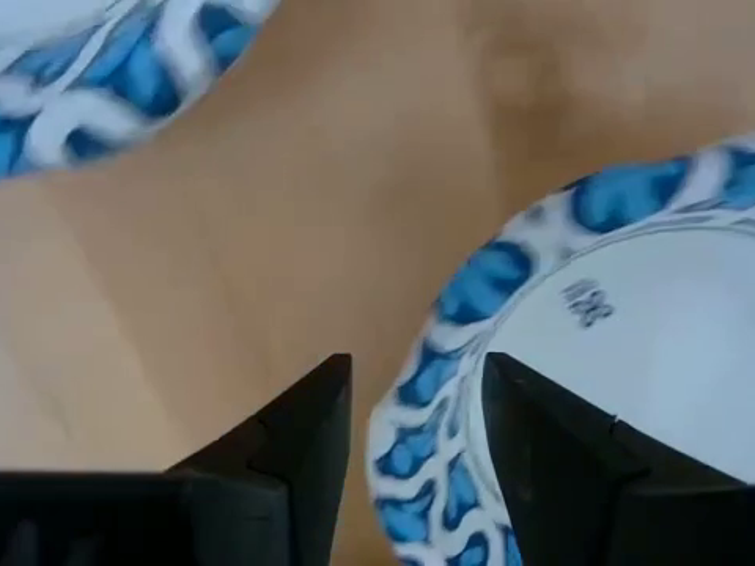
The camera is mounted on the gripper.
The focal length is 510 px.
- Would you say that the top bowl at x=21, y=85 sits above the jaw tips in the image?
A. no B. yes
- B
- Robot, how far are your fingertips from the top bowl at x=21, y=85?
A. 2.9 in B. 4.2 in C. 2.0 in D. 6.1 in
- B
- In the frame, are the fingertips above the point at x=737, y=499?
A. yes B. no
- A
